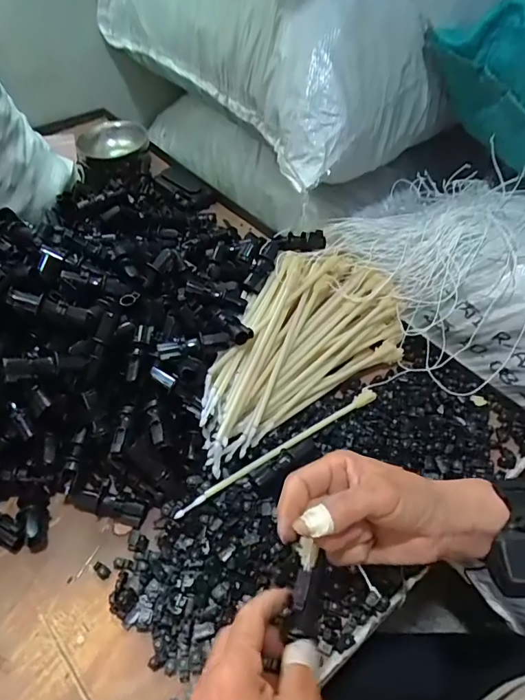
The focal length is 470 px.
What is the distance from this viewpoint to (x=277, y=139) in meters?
0.52

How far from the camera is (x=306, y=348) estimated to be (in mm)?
493

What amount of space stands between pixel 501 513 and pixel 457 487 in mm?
30

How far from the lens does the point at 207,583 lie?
1.224 feet

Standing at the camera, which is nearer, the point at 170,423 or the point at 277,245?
the point at 170,423

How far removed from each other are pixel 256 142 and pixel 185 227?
162mm

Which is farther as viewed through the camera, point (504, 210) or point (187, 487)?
point (504, 210)

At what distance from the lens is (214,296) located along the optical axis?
0.49 metres

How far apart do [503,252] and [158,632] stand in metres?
0.50

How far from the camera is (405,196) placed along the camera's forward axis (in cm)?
66.7

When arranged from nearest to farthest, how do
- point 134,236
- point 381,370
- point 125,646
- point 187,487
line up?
1. point 125,646
2. point 187,487
3. point 381,370
4. point 134,236

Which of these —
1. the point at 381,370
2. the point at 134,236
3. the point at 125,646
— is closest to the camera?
the point at 125,646

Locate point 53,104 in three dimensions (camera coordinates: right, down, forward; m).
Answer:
(-0.415, -0.489, 0.937)

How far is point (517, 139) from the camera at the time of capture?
528mm

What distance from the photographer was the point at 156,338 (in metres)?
0.44

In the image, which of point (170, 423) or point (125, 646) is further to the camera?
point (170, 423)

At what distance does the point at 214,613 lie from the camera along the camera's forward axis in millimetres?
362

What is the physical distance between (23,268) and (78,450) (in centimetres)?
17.0

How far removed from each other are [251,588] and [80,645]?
13.5cm

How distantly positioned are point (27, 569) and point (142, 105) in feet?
2.76

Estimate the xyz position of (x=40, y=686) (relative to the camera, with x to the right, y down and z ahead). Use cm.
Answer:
(-16.0, 24.2, 33.9)

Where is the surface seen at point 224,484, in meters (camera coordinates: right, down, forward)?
(-0.034, 0.120, 0.421)

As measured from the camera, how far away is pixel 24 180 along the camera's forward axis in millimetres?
552
